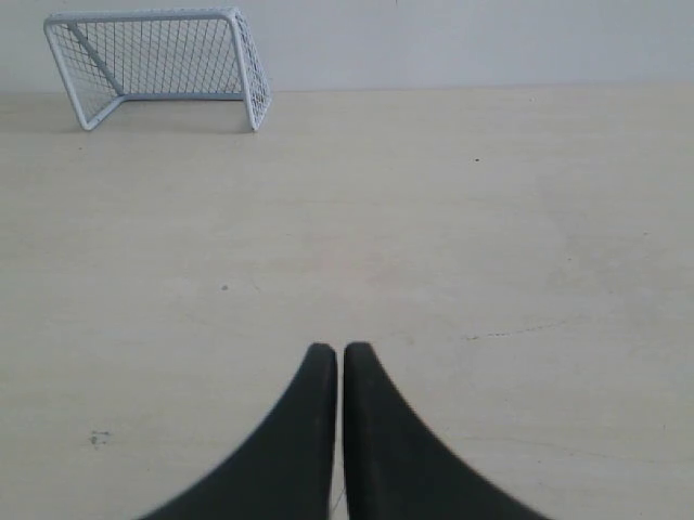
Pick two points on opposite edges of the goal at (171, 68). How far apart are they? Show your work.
Real size ≈ 21.4 cm
Opposite edges: (59, 68), (262, 68)
Apparent size = 262 − 59 = 203 px
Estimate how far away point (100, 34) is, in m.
0.615
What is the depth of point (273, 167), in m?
0.532
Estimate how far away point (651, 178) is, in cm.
47.5
